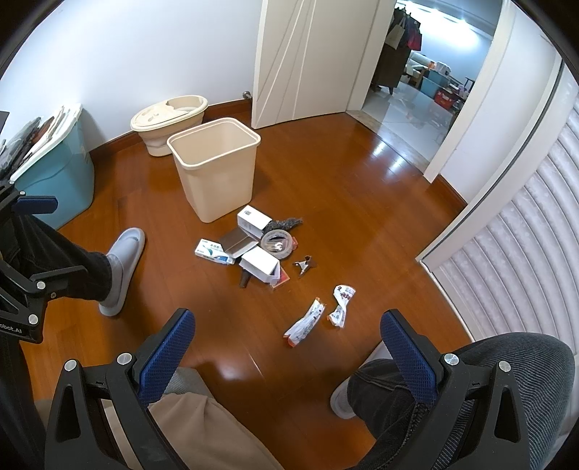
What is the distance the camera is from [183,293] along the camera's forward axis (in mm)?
576

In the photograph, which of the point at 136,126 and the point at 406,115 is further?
the point at 406,115

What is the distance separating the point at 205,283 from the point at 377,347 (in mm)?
517

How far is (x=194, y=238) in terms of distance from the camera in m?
0.68

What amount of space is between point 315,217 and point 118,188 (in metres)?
0.85

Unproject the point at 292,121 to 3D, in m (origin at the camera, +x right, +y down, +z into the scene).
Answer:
(0.037, -0.760, 1.188)

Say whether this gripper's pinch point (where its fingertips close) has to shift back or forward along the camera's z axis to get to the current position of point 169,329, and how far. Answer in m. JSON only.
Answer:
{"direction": "back", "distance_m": 0.045}

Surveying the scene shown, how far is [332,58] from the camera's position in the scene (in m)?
0.92

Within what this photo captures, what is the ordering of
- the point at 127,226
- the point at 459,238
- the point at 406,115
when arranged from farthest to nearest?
the point at 406,115 → the point at 127,226 → the point at 459,238

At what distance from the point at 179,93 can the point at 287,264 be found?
41.75 inches

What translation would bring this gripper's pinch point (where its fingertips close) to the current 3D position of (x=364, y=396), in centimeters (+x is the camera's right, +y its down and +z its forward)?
(12.2, 19.7, 15.7)

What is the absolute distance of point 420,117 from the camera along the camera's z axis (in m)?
1.88

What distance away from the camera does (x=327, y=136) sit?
1.14m

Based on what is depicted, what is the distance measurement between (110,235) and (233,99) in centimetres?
102.1

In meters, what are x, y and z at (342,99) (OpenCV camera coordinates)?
(0.389, -1.038, 1.276)

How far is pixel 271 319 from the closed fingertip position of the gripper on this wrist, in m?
0.47

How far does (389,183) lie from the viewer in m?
0.99

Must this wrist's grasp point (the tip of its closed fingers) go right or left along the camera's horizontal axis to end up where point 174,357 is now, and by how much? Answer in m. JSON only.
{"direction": "left", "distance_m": 0.051}

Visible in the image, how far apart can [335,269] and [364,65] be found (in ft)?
4.71

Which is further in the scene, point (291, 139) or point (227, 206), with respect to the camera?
point (291, 139)

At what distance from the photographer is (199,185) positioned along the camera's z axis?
56.2cm

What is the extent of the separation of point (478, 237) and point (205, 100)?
1.21 metres

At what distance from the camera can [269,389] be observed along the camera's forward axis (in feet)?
1.56

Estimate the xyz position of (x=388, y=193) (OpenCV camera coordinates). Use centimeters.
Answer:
(46.6, -25.2, 94.1)

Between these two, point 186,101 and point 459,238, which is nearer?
point 459,238

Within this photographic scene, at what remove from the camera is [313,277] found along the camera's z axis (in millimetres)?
662

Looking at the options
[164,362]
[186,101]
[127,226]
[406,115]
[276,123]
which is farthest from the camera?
[406,115]
